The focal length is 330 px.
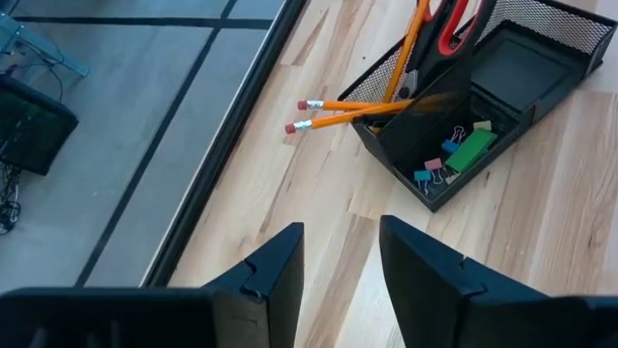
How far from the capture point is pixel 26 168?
7.122 ft

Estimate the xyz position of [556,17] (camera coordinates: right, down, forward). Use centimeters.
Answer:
(23.1, -14.5, 29.9)

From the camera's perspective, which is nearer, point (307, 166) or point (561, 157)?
point (561, 157)

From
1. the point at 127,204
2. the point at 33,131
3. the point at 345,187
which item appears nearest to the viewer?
the point at 345,187

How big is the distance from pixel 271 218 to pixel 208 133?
145.2cm

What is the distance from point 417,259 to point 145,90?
238.0 centimetres

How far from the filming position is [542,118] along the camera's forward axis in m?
0.301

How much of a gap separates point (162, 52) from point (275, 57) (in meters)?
2.068

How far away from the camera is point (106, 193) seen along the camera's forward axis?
189.3 centimetres

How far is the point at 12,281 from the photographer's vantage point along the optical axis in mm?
1956

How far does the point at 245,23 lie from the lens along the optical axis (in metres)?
1.956

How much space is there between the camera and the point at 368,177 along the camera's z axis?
13.95 inches

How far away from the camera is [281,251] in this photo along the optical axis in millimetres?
77

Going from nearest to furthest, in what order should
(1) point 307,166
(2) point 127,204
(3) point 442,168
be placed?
(3) point 442,168 < (1) point 307,166 < (2) point 127,204

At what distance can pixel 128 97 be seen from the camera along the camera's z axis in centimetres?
217.5

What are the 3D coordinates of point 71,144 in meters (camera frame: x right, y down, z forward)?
(-1.624, -0.200, 2.247)

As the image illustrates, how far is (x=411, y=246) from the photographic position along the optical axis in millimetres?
80

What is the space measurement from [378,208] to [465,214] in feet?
0.270

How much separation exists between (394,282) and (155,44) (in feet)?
8.592

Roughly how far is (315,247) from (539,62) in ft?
0.964

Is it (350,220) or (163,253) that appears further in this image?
(163,253)

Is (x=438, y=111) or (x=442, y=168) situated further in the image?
(x=442, y=168)

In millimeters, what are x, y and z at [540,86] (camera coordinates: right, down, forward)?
(224, -84, 311)
